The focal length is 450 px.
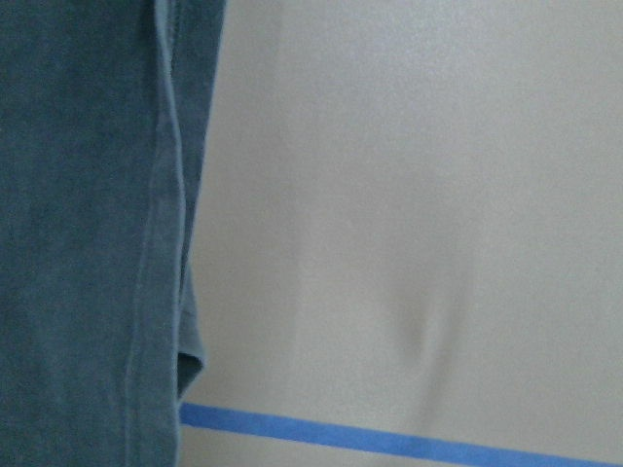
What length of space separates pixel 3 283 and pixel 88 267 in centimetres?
3.1

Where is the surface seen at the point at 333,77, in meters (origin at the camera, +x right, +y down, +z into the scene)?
(0.008, -0.062, 0.182)

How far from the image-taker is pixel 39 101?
0.164 metres

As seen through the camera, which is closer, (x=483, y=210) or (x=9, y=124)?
(x=9, y=124)

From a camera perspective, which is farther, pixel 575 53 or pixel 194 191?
pixel 575 53

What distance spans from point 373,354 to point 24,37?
180mm

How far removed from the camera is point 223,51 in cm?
17.6

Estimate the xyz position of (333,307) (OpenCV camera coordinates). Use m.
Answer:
(0.009, 0.031, 0.186)

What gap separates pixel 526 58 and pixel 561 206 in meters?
0.065

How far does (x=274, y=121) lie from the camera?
18.0cm

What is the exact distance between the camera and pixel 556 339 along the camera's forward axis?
198mm

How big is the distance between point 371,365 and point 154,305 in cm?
9.1

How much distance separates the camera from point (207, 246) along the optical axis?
179 millimetres

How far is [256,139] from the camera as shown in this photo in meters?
0.180

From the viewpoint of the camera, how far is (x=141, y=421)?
0.561ft

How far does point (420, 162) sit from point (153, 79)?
0.358 feet

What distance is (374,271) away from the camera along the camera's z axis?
0.187 meters

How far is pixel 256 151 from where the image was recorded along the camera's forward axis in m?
0.180

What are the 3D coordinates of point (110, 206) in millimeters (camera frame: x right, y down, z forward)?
(-76, -10, 169)

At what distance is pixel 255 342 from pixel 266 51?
0.117 m
